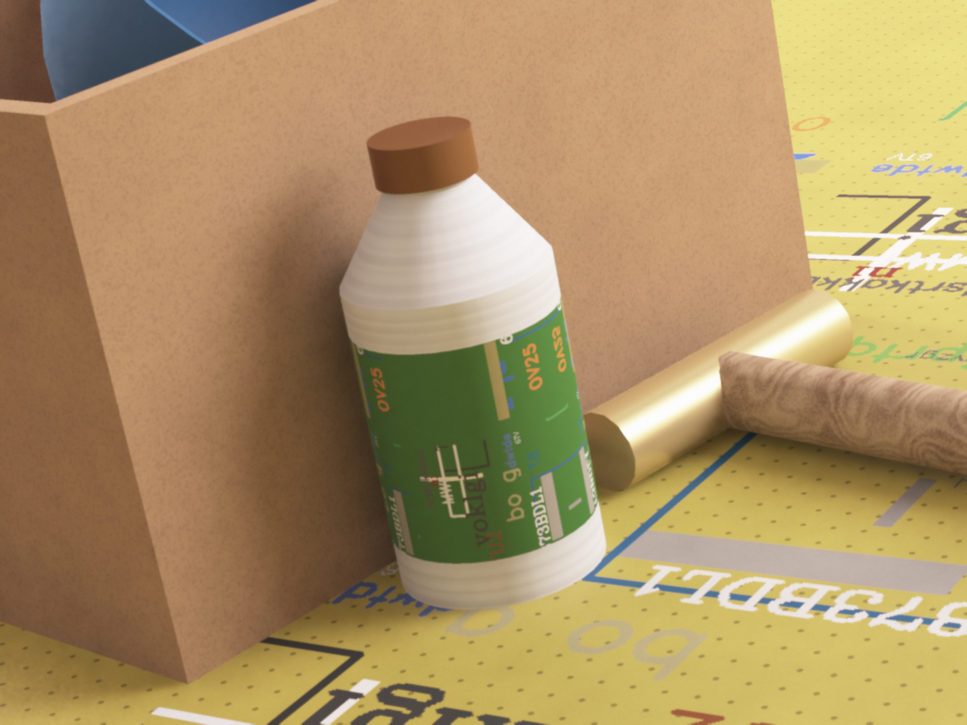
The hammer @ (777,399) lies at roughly 78.0 cm from the camera.
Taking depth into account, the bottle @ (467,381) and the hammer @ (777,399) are 12.7 cm apart.
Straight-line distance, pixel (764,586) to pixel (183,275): 18.5 cm.
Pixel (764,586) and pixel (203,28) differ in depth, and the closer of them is pixel (764,586).
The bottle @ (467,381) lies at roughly 69.7 cm from the camera.
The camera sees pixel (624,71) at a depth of 81.2 cm.
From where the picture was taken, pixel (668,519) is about 75.6 cm away.
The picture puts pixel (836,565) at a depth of 70.7 cm.
